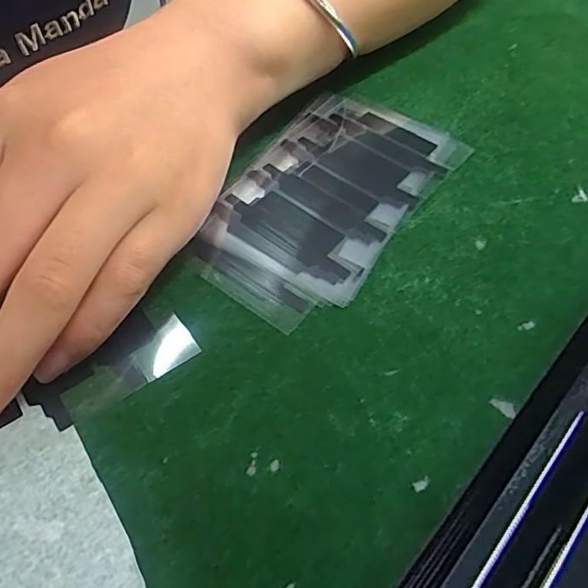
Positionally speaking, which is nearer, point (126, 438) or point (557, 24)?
point (126, 438)

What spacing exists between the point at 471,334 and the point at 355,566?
7.4 centimetres

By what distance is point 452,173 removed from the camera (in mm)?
197

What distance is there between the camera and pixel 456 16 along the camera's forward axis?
256 mm

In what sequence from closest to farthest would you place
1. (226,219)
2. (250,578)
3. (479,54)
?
(250,578)
(226,219)
(479,54)

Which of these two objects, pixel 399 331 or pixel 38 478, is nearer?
pixel 38 478

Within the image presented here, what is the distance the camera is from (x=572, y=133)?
0.220 meters

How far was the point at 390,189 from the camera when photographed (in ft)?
0.617

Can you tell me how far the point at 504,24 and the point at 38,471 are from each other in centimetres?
28.1

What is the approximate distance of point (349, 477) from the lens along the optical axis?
0.134 metres

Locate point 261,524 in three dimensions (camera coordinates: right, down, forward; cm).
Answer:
(-0.8, 5.4, 12.5)

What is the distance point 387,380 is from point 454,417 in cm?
1.9

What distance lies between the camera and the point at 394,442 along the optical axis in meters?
0.140

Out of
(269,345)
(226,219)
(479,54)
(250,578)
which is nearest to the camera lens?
(250,578)

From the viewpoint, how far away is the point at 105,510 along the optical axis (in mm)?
122

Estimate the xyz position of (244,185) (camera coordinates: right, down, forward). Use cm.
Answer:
(-1.9, -4.0, 18.4)

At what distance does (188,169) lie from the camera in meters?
0.147

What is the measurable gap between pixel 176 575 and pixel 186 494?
0.017 metres

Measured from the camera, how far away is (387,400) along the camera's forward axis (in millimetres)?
147

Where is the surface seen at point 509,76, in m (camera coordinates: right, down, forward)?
(0.094, -0.098, 0.238)

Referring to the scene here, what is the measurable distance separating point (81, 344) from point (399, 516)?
0.091m

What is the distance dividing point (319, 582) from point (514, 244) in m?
0.123

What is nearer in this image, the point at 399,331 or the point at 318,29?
the point at 399,331
